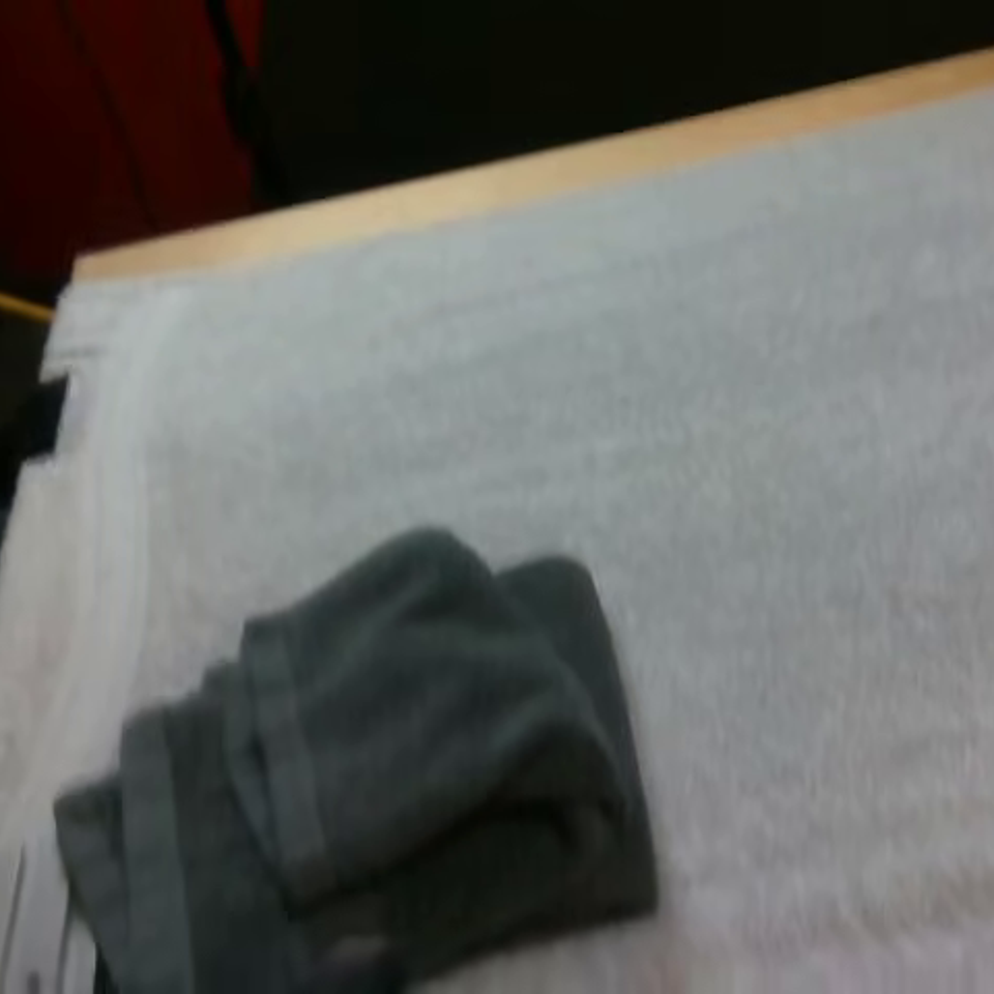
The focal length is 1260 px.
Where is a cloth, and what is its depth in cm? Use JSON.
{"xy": [396, 792], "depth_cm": 38.6}
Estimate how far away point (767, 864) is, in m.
0.386
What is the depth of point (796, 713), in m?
0.418
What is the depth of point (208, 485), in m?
0.520
